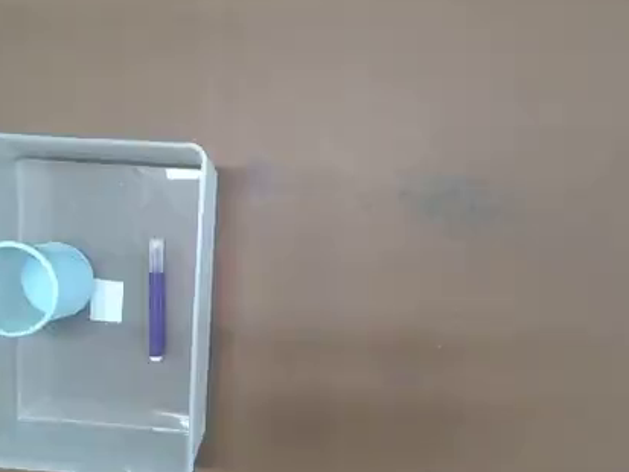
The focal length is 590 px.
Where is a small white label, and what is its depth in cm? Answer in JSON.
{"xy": [108, 300], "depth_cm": 64.9}
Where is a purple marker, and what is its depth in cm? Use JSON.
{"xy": [157, 306], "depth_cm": 64.4}
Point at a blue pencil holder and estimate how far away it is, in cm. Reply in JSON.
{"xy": [17, 287], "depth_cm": 63.9}
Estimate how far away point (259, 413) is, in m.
0.66
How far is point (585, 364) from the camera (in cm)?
63.8
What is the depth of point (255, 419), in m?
0.66
